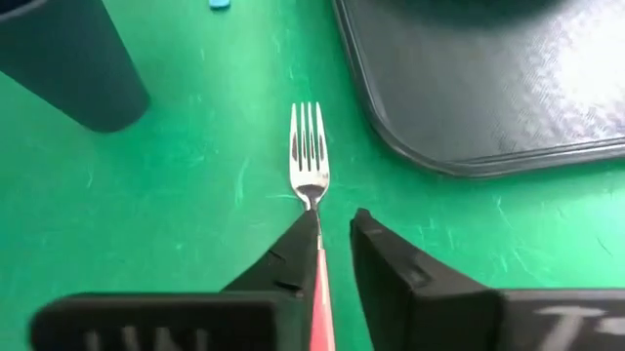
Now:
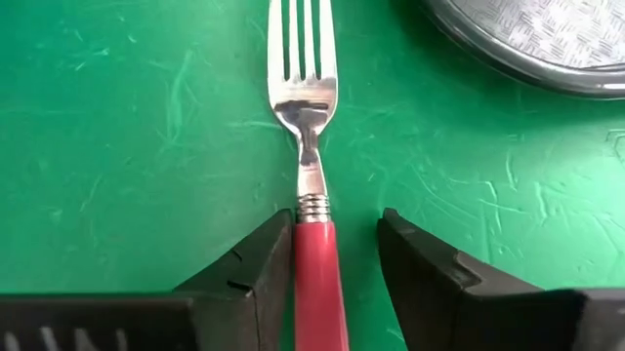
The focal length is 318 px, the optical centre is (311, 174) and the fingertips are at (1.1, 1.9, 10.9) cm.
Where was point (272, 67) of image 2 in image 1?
[292, 162]
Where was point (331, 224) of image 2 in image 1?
[325, 252]
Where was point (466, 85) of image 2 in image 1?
[406, 172]
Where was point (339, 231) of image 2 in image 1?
[328, 259]
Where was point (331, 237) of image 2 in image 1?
[323, 261]
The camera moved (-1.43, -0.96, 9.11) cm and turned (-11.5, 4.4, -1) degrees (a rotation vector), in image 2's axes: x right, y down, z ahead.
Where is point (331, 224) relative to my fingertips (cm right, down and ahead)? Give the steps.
Same point in image 1: (325, 252)
Lens distortion: small
Corrected for the turn = (325, 252) rotated by (11.5, -4.4, 1) degrees = (300, 187)
Parallax in y = 187 - 224 = -37 px
Pixels from centre = 187 - 174 = 13 px
Depth = (focal length · move down - pixels from centre · move ahead) / parallax = (318 · (-0.96) - 13 · 9.11) / (-37) = (-305.28 - 118.43) / (-37) = -423.71 / (-37) = 11.5 cm
Right of the camera = (x - centre x) · depth / focal length = (331 - 311) · 11.5 / 318 = 0.7 cm
Down from the camera = (y - centre y) · depth / focal length = (224 - 174) · 11.5 / 318 = 1.8 cm
Offset = (right, down, depth) - fingertips = (0.7, 1.8, 11.5) - (1.1, 1.9, 10.9) = (-0.4, -0.1, 0.6) cm
Between the fingers? yes
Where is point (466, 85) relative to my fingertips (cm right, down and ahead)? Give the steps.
Same point in image 1: (406, 172)
Lens distortion: small
Corrected for the turn = (406, 172) rotated by (11.5, -4.4, 1) degrees = (382, 109)
Parallax in x = 382 - 466 = -84 px
Pixels from centre = 382 - 311 = 71 px
Depth = (focal length · move right - pixels from centre · move ahead) / parallax = (318 · (-1.43) - 71 · 9.11) / (-84) = (-454.74 - 646.81) / (-84) = -1101.55 / (-84) = 13.1 cm
Right of the camera = (x - centre x) · depth / focal length = (466 - 311) · 13.1 / 318 = 6.4 cm
Down from the camera = (y - centre y) · depth / focal length = (85 - 174) · 13.1 / 318 = -3.7 cm
Offset = (right, down, depth) - fingertips = (6.4, -3.7, 13.1) - (1.1, 1.9, 10.9) = (5.3, -5.6, 2.2) cm
Between the fingers? no
